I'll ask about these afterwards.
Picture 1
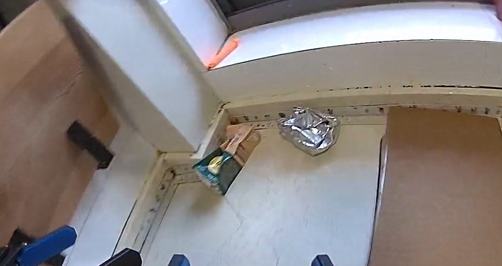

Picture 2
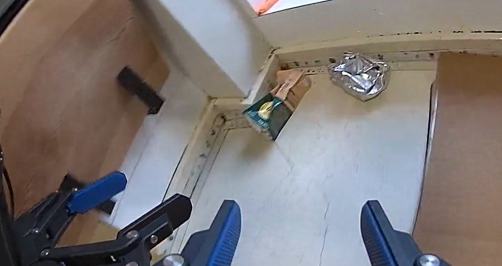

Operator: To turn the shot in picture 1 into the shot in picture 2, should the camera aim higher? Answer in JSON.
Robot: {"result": "no"}
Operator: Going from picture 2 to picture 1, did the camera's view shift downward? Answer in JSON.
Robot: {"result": "no"}
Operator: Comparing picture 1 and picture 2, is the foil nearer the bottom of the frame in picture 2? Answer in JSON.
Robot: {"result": "no"}
